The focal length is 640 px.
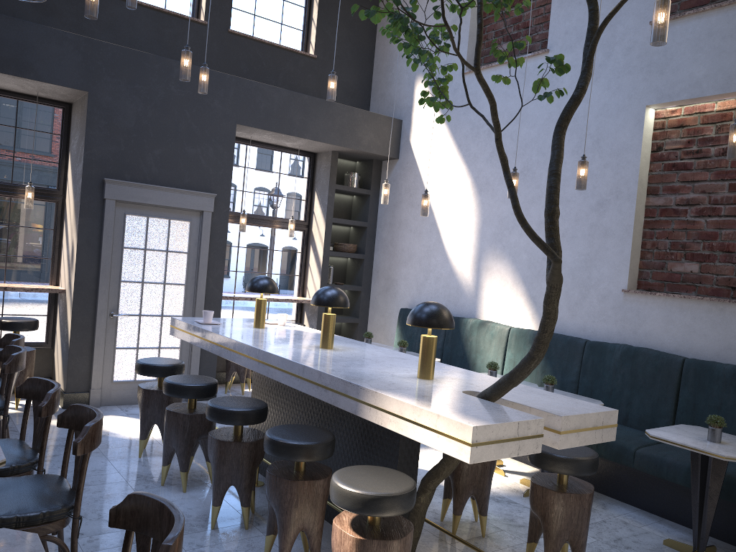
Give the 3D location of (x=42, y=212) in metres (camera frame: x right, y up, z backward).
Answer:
(-3.33, 0.71, -6.51)

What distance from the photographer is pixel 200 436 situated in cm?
429

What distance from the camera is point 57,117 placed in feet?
21.4

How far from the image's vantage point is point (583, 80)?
9.62 ft

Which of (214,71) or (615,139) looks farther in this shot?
(214,71)

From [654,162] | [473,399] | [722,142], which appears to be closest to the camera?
[473,399]

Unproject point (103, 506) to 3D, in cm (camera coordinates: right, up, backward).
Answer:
(-163, -139, -394)

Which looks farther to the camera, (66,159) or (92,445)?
(66,159)

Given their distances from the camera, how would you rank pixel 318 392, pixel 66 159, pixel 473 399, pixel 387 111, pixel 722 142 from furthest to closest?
pixel 387 111, pixel 66 159, pixel 722 142, pixel 318 392, pixel 473 399

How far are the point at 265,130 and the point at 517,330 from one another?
11.4 feet

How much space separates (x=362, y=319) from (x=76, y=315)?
11.9ft

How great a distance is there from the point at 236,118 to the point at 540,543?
16.7ft

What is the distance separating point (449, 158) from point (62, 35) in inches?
163

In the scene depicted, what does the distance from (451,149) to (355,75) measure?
205 cm

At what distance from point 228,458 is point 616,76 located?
4.64m

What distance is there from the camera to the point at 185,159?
6.56 m

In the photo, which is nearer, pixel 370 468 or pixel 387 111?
pixel 370 468

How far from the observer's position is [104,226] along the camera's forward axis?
611 cm

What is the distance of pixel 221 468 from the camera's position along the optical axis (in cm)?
371

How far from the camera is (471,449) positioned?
2481 mm

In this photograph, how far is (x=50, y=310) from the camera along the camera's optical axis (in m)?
6.60

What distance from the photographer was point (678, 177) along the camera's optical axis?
5.36 m

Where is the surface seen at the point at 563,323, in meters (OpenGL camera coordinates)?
(1.85, -0.39, -6.03)
